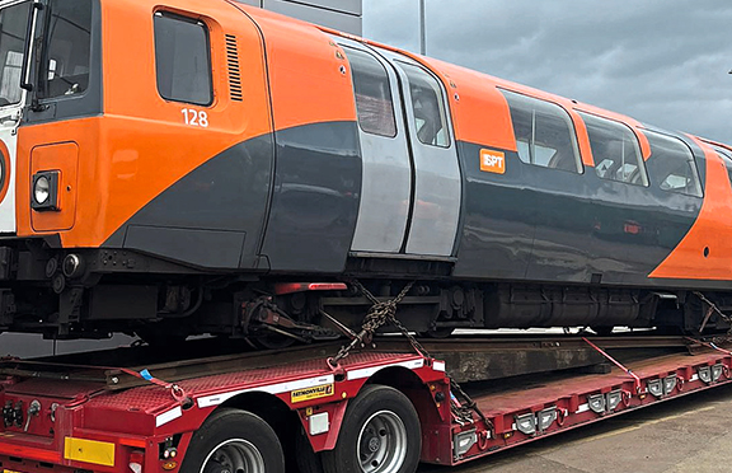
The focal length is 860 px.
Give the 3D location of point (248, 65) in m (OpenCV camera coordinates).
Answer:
(-0.80, -1.17, 5.97)

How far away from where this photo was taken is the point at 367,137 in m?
6.65

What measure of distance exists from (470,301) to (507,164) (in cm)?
135

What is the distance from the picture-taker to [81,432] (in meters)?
5.20

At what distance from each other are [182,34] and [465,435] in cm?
390

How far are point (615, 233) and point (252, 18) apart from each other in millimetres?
4825

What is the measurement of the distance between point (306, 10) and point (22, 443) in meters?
8.16

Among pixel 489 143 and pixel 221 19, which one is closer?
pixel 221 19

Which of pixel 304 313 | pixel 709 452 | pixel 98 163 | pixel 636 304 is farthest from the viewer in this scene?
pixel 636 304

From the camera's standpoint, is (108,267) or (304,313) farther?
(304,313)

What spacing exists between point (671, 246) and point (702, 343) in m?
2.16

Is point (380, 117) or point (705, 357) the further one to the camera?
point (705, 357)

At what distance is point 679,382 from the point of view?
1037 centimetres

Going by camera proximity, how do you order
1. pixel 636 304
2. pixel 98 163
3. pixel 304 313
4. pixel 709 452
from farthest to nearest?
pixel 636 304 → pixel 709 452 → pixel 304 313 → pixel 98 163

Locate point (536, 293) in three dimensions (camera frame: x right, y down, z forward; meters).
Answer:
(1.77, 0.58, 8.84)

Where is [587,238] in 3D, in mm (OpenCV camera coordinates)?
(2289, 20, 8812)

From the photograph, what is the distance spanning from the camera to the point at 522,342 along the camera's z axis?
8922 millimetres

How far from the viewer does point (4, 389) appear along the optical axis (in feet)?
19.7

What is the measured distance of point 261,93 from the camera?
5.97 metres

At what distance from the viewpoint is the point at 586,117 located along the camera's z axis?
9.39 metres

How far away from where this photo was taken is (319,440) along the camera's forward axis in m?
6.10

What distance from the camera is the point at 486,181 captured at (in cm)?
763

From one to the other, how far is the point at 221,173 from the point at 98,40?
1085mm
